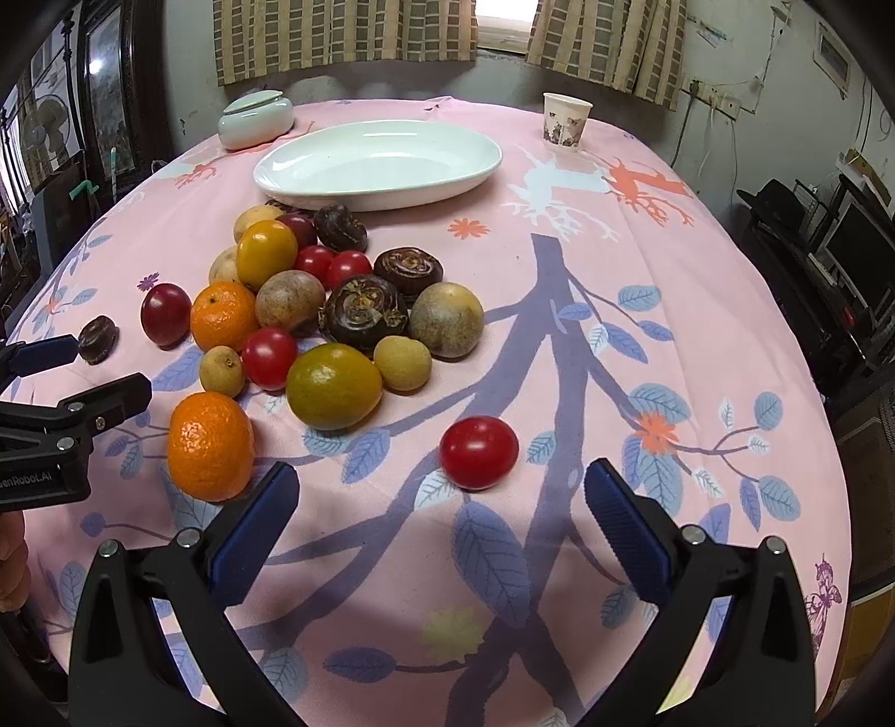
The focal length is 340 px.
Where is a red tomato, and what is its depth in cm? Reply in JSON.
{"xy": [480, 448], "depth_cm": 12.8}
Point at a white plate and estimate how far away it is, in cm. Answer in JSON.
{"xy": [368, 165], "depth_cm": 33.1}
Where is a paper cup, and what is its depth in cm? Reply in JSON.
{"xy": [564, 112], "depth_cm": 35.9}
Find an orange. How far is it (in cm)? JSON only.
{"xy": [210, 435], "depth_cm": 10.8}
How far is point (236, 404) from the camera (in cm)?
12.8
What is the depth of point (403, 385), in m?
0.16
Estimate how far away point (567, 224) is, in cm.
27.4
